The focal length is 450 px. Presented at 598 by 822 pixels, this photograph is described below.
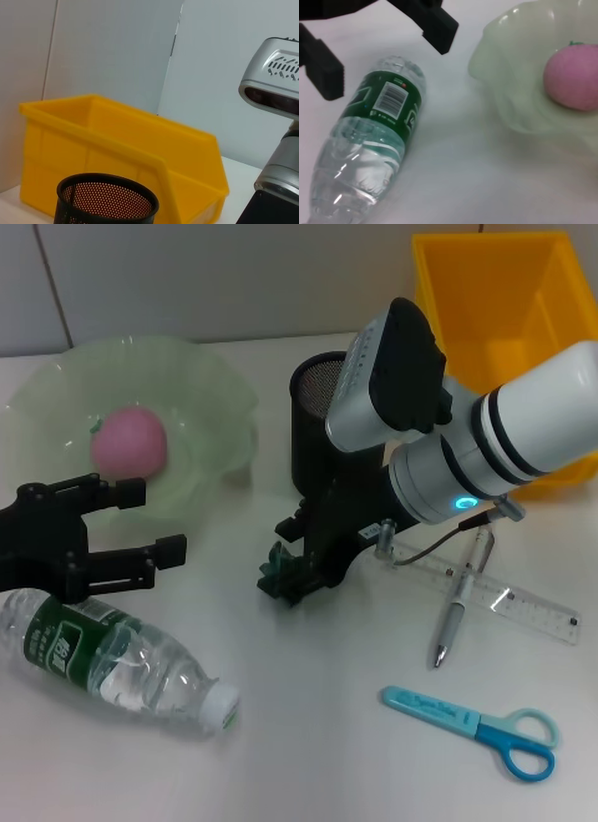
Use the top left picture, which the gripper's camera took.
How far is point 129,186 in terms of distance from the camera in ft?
1.30

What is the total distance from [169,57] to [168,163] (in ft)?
1.27

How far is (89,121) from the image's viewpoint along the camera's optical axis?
0.61 m

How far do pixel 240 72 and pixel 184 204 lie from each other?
38.8cm

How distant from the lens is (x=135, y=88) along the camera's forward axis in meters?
0.81

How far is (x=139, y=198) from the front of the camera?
393 millimetres

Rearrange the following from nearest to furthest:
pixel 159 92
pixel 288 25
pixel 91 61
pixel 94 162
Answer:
pixel 94 162 < pixel 91 61 < pixel 288 25 < pixel 159 92

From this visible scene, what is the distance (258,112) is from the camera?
2.801ft

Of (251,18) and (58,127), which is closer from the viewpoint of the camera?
(58,127)

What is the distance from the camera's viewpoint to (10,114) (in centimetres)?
52.1

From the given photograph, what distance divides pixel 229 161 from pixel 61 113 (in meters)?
0.41

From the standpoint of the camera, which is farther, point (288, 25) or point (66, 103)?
point (288, 25)

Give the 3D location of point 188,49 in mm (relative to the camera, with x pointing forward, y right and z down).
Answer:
(897, 76, -124)

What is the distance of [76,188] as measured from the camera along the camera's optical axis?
38.7 cm

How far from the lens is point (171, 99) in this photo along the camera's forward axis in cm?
92.3

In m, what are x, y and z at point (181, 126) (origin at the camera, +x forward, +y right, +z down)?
(0.555, 0.039, 0.018)

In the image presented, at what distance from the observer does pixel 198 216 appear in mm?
462

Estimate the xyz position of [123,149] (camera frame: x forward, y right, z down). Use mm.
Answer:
(439, -25, 37)

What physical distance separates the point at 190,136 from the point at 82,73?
7.42 inches

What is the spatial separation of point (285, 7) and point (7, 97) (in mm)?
532

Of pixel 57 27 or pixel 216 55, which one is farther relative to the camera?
pixel 216 55

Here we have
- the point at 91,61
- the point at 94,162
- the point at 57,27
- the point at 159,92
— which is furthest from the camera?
the point at 159,92

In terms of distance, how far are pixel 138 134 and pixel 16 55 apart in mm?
177
